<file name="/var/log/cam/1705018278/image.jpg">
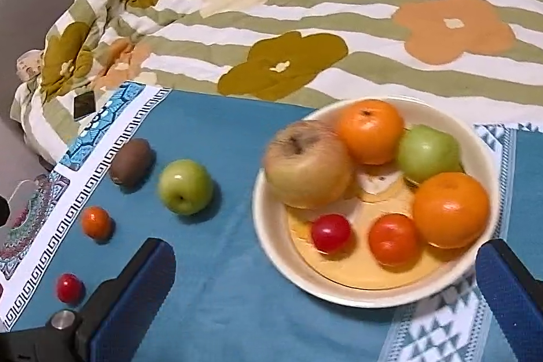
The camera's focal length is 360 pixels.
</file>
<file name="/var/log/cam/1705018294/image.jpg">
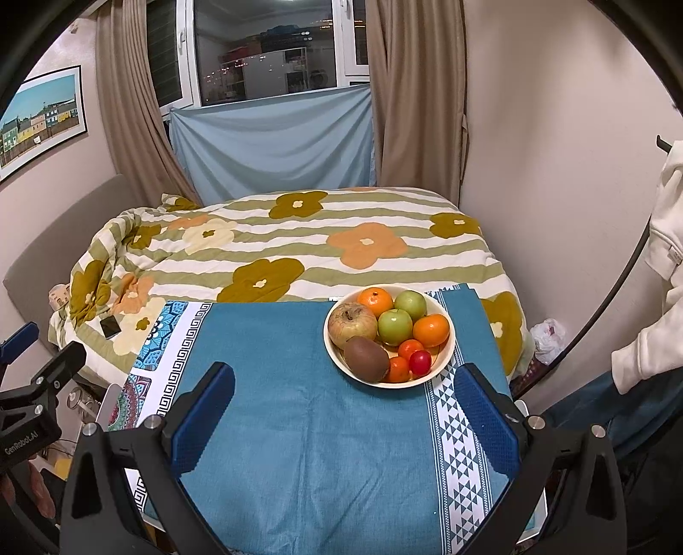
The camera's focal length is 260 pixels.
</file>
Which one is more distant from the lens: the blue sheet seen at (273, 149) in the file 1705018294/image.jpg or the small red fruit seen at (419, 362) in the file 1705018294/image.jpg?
blue sheet
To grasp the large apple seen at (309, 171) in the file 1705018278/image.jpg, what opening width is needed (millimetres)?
68
